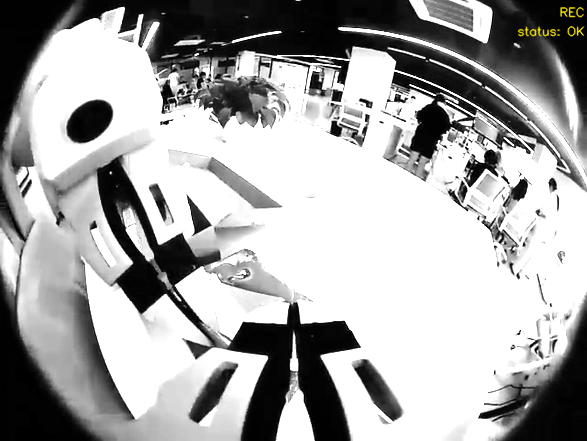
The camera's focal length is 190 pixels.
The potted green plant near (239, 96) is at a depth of 57 cm.
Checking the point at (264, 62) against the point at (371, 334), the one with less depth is the point at (371, 334).
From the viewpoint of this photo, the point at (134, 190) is 8 cm away.
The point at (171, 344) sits 19 cm from the camera.
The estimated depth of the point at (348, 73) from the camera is 416 cm.
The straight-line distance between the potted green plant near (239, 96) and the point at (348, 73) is 535 cm.
